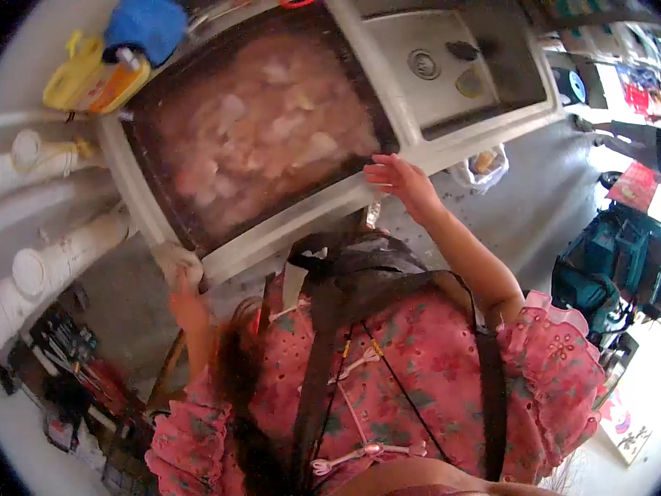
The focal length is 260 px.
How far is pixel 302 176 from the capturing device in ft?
1.760

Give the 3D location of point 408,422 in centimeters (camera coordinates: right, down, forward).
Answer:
(5.7, 13.1, 15.3)

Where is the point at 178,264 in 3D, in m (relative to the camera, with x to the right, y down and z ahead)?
(-0.319, 0.034, 0.467)

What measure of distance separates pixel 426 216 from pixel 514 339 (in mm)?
228

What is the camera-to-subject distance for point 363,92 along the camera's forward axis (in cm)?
52.4

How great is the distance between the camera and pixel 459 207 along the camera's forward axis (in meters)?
1.397

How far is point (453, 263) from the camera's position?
35.0 centimetres

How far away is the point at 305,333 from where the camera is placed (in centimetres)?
24.8

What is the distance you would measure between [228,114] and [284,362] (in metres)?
0.517

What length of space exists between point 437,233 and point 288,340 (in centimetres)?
25.8

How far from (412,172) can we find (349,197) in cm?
17.6

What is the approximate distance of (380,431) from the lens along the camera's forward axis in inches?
6.00

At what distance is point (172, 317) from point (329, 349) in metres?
0.416

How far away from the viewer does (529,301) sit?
185mm

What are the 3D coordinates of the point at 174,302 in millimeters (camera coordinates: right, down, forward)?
(-332, 113, 461)

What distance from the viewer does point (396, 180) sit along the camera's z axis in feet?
1.333

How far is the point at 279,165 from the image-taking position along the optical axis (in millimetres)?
523
